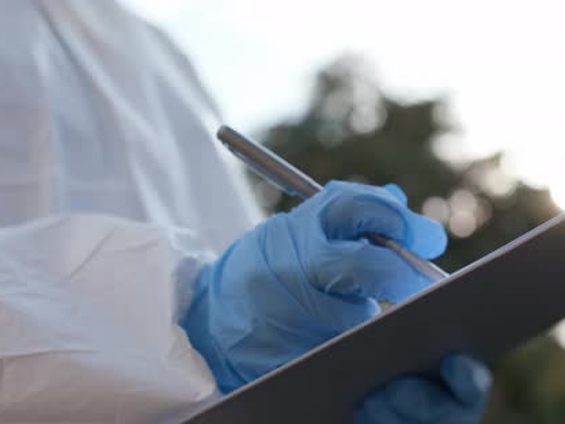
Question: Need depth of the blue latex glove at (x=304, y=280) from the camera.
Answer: Approx. 53 cm

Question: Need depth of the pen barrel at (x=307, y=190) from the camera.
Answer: Approx. 58 cm

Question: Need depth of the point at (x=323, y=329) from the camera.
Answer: Approx. 55 cm

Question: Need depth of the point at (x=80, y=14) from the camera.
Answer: Approx. 71 cm

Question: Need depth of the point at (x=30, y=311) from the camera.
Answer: Approx. 51 cm

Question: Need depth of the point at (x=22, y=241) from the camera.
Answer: Approx. 53 cm

